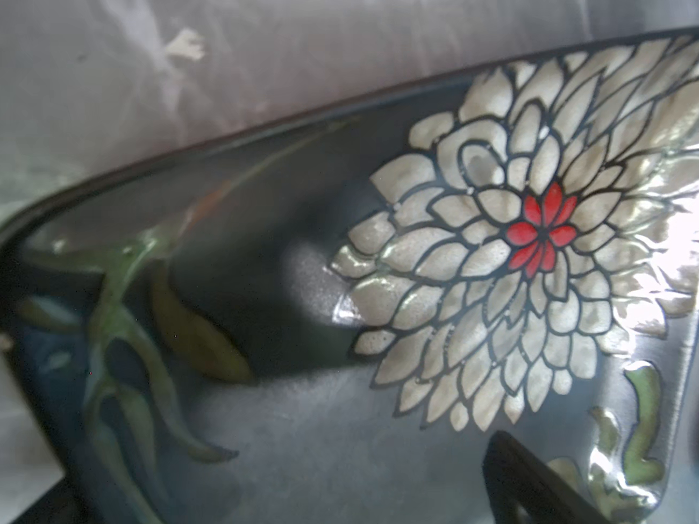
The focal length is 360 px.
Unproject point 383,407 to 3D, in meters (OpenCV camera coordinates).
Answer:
(0.010, 0.044, 0.120)

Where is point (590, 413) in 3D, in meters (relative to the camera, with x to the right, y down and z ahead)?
(0.099, 0.059, 0.165)

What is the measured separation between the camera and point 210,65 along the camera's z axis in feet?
0.25

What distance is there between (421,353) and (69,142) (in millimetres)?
108

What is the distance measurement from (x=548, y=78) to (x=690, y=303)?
0.12m

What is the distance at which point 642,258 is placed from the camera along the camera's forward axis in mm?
140

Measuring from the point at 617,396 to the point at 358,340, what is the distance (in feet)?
0.42

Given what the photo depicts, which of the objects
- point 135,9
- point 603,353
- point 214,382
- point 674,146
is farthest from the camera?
point 603,353

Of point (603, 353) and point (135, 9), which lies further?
point (603, 353)

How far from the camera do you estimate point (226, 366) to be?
3.49 inches

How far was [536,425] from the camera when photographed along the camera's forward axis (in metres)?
0.15

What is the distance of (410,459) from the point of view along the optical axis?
0.436 ft

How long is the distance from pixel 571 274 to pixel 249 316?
111 mm

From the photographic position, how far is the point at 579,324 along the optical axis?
0.14 meters

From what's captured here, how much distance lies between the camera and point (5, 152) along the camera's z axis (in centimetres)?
6.6

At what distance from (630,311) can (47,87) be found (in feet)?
0.64

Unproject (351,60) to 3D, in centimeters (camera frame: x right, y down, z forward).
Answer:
(0.0, -4.8, 9.0)

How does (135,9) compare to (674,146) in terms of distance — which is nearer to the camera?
(135,9)

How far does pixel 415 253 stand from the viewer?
0.345ft

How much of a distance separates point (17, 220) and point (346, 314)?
0.08m

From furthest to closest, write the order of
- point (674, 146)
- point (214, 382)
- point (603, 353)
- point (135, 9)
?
point (603, 353), point (674, 146), point (214, 382), point (135, 9)

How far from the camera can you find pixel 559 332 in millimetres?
142

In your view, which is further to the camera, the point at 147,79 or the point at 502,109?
the point at 502,109
